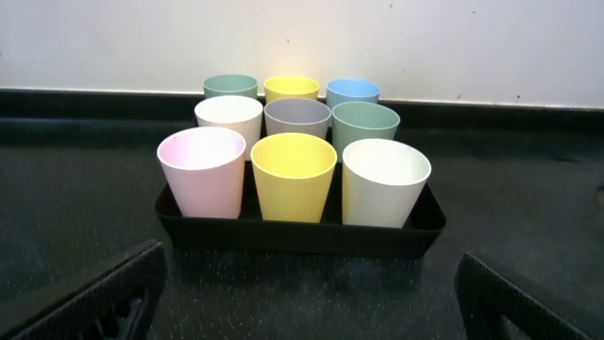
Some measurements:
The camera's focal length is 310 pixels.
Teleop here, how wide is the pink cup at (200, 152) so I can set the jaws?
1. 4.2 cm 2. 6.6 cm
2
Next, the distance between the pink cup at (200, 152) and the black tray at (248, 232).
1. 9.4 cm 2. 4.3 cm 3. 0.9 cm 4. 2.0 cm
1
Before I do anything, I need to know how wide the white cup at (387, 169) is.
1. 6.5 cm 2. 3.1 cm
1
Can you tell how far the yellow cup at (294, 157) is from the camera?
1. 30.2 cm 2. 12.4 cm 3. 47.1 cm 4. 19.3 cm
1
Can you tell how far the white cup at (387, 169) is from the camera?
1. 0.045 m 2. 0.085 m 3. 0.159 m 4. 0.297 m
4
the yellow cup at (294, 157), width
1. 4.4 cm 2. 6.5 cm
2
